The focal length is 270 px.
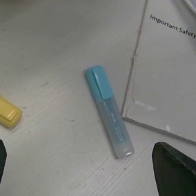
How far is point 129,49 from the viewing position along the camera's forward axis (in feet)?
1.242

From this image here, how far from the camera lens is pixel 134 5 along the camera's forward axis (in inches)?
15.95

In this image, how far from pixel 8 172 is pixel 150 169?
170mm

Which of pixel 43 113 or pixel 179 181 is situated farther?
pixel 43 113

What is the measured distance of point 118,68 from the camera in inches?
14.33

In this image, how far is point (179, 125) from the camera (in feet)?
1.177

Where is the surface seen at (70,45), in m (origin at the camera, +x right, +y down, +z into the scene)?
(-0.035, -0.066, 0.350)

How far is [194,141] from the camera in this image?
1.179ft

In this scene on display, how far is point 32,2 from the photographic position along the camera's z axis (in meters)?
0.351

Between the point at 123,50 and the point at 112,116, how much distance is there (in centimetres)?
10.0

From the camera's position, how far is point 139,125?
0.348 metres

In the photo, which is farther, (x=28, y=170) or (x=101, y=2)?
(x=101, y=2)

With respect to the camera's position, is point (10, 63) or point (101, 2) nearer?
point (10, 63)

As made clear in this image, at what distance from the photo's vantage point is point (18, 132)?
0.296 metres

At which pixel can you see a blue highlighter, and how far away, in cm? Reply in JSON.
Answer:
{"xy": [108, 111], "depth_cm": 32.8}

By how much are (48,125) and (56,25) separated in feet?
0.435

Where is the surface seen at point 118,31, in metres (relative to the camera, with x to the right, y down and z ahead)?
(0.028, -0.091, 0.382)

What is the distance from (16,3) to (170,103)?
23.6 cm
